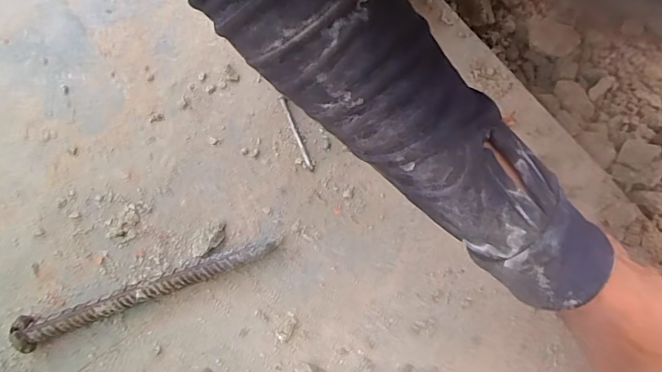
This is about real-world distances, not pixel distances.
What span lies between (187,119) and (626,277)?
334 millimetres

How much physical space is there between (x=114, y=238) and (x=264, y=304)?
133 mm

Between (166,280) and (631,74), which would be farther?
(631,74)

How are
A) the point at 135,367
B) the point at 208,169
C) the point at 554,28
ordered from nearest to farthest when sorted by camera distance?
the point at 135,367 < the point at 208,169 < the point at 554,28

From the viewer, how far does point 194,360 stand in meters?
0.33

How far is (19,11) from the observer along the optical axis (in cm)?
41.7

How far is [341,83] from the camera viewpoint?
0.19 metres

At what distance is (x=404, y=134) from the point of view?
198 millimetres

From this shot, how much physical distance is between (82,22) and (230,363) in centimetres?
33.5

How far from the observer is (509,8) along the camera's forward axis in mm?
484

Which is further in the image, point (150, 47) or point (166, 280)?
point (150, 47)

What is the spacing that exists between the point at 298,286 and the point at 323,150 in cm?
11.7

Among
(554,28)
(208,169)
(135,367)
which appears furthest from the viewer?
(554,28)

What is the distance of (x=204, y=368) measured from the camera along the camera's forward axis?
330mm

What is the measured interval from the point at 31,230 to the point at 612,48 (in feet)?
1.88

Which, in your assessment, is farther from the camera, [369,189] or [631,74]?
[631,74]

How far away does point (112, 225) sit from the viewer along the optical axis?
1.170ft

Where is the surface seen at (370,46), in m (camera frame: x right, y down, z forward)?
(0.017, -0.060, 0.191)

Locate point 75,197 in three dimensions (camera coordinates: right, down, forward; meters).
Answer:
(-0.211, 0.010, 0.363)

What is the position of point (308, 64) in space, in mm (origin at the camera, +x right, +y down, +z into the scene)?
(-10, -52, 190)

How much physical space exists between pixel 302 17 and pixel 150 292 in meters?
0.24

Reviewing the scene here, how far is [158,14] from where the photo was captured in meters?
0.42

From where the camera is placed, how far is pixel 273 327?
1.111 ft
